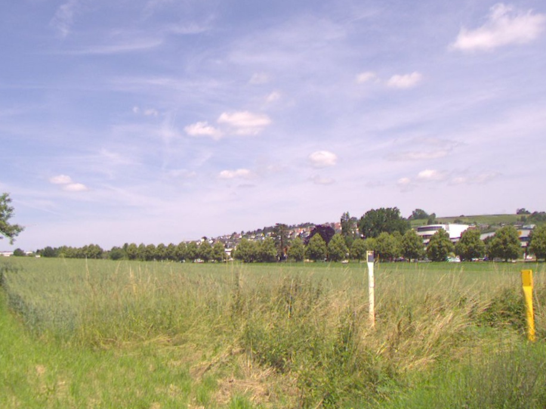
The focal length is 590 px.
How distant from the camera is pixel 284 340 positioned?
303 inches

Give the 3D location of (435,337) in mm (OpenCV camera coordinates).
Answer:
(2011, 1616, 7562)

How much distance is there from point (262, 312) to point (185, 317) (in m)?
1.40

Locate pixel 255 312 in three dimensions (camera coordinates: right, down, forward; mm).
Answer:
(-306, 1722, 9787)

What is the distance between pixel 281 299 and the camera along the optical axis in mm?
9840

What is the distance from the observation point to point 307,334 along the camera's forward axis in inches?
318

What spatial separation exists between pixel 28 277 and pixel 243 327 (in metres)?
11.9

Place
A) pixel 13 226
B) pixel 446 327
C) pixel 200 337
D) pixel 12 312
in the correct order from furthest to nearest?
pixel 13 226, pixel 12 312, pixel 200 337, pixel 446 327

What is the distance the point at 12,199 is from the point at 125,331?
15.8 m

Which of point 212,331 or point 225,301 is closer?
point 212,331

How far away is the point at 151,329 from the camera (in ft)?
30.7

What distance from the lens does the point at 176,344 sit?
28.8ft

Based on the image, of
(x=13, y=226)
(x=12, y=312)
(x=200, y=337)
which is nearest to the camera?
(x=200, y=337)

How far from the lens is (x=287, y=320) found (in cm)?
888

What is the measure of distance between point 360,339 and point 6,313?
10.1m

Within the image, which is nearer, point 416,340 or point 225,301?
point 416,340

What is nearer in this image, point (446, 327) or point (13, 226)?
point (446, 327)

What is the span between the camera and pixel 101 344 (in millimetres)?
8735

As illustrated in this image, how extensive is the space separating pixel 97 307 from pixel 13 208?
14.9 meters

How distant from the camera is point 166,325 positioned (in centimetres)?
927

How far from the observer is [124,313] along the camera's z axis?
9.18 m

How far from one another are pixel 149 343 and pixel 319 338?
8.68 ft

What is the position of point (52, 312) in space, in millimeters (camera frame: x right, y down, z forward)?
(-3999, 1873, 10298)
